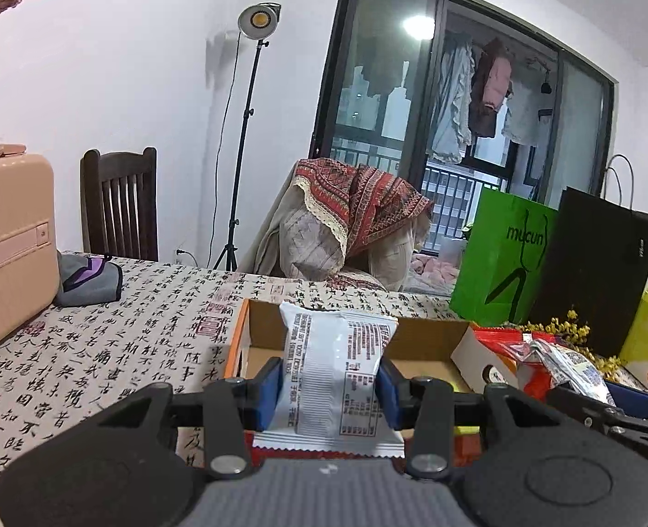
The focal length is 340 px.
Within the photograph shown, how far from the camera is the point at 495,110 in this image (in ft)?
7.845

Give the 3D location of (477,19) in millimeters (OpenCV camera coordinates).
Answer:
(1102, -1794, 1847)

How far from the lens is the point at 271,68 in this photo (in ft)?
5.259

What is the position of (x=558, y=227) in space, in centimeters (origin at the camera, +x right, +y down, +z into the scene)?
(49.1, -8.1, 59.9)

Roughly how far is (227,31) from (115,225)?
128.6cm

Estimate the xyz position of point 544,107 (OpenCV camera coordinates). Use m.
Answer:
(2.056, -1.506, 2.505)

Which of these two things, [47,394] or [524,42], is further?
[524,42]

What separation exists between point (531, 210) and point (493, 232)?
9.2 centimetres

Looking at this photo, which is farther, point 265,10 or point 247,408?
point 265,10

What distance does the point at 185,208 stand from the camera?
1593mm

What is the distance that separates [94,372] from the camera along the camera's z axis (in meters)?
0.322

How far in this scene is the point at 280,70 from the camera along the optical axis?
1627 mm

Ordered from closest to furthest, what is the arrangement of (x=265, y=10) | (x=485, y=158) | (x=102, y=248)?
(x=102, y=248)
(x=265, y=10)
(x=485, y=158)

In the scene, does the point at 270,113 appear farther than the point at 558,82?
No

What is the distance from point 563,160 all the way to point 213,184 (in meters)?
2.528

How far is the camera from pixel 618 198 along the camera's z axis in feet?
6.579

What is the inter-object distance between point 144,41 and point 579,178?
9.739ft

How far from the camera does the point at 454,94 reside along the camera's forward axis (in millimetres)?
2322

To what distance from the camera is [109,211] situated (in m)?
0.808

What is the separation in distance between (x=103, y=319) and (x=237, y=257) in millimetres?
1414

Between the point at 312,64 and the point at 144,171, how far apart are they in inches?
46.23

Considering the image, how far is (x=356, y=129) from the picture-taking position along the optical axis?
6.697 feet

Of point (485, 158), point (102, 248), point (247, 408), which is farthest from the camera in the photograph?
point (485, 158)
